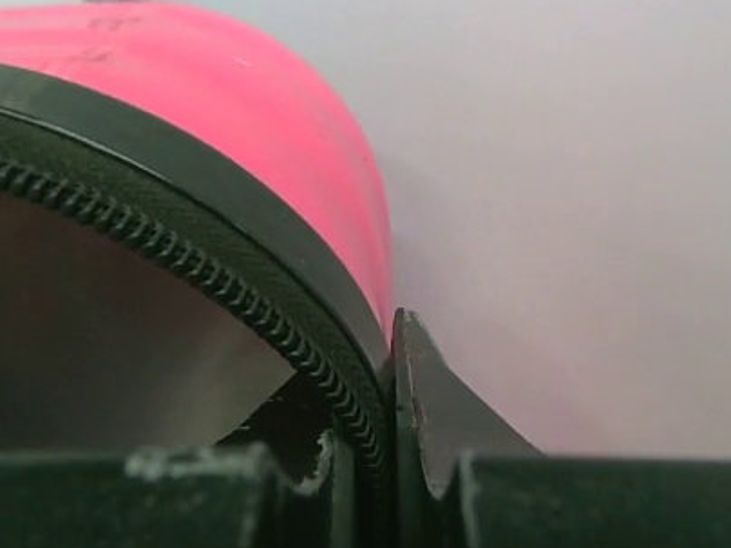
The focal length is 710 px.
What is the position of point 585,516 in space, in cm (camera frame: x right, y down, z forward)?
(1.0, 1.1, 3.3)

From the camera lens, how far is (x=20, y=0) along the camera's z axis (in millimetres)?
358

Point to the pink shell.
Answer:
(252, 102)

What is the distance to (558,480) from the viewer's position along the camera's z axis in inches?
1.41

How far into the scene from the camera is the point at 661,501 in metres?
0.03

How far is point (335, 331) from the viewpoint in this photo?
0.10 m

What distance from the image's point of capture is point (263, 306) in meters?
0.09

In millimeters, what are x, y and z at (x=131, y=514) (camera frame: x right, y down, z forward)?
(-11, 11, 34)

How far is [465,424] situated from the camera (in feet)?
0.29

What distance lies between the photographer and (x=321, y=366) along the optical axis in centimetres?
9.3

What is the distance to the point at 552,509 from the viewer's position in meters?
0.04
